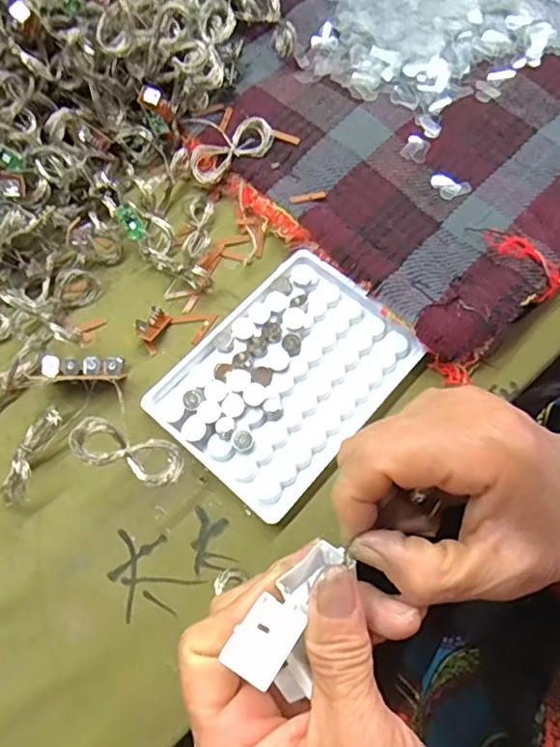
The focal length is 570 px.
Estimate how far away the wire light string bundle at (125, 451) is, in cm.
25.9
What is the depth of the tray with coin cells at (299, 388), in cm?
30.2
